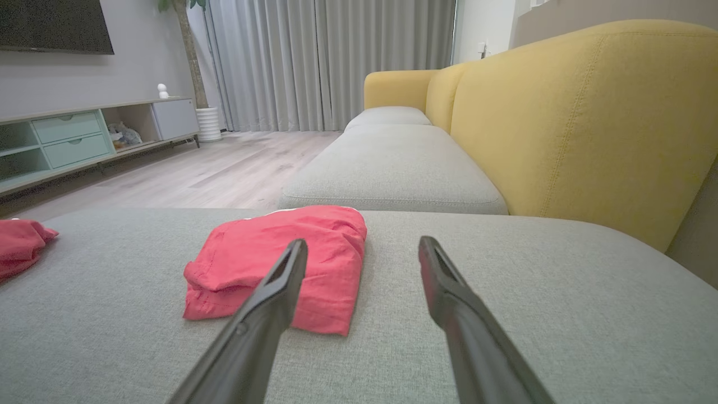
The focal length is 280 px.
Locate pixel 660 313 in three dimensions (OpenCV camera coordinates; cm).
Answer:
(29.0, 8.6, 25.1)

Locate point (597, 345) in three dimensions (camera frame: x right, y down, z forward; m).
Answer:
(0.196, 0.100, 0.220)

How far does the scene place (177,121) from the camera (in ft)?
8.282

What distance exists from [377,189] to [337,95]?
3.252 metres

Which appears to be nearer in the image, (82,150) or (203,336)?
(203,336)

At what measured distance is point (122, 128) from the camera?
2.213 m

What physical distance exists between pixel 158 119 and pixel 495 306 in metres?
2.931

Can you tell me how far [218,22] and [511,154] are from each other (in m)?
4.017

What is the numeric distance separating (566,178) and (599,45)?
22.9 cm

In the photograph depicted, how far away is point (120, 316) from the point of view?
0.826ft

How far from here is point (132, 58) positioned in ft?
7.882

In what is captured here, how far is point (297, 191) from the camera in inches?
26.51

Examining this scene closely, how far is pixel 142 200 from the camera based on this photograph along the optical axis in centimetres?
159.3

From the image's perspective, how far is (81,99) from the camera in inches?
79.46

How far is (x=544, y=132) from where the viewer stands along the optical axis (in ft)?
1.784

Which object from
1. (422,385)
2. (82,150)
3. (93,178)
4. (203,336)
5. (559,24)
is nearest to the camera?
(422,385)

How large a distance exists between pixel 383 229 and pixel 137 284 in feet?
0.971

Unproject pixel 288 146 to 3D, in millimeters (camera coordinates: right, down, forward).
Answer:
(-725, -791, 2811)

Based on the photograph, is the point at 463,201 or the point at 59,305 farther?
the point at 463,201

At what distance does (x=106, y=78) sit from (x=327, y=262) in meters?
3.091

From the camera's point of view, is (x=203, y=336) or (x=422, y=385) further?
(x=203, y=336)

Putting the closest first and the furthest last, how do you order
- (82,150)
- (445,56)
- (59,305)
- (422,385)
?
(422,385) → (59,305) → (82,150) → (445,56)

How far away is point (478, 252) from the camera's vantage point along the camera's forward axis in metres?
0.337
